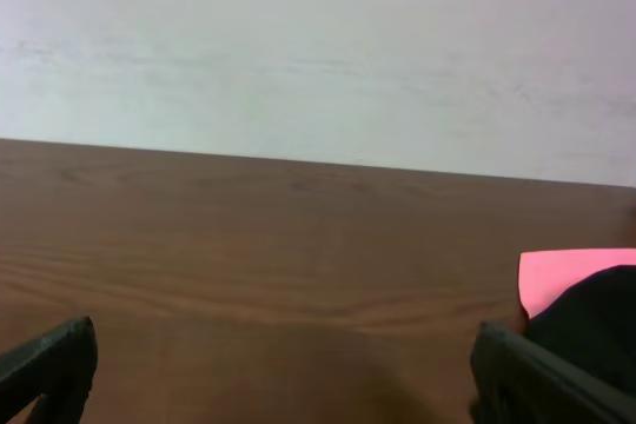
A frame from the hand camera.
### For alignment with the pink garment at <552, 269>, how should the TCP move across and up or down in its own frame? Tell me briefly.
It's 28.6 centimeters right and 15.4 centimeters down.

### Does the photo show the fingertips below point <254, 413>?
No.

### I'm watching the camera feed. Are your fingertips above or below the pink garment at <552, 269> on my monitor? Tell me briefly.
The fingertips appear below the pink garment at <552, 269> in the image.

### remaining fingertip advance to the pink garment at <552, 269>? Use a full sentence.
The forward distance from the fingertips along the gripper's pointing direction to the pink garment at <552, 269> is 27.3 centimeters.

